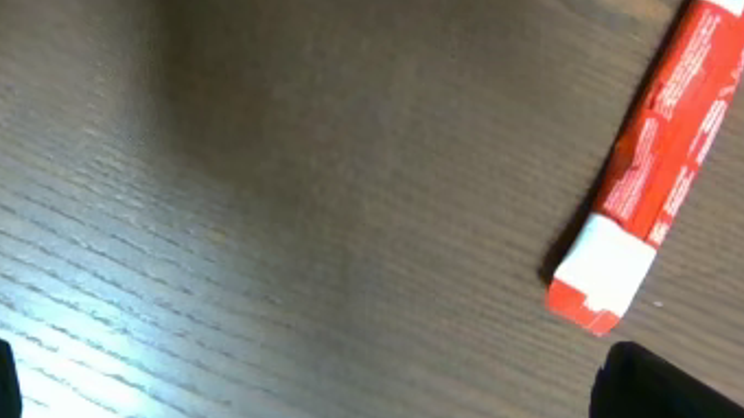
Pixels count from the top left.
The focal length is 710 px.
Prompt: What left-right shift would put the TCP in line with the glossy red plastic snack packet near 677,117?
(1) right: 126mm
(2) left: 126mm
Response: 1

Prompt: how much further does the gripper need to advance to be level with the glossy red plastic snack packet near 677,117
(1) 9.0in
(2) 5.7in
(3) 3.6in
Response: 2

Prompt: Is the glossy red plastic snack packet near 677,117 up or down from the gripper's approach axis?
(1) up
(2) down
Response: 2

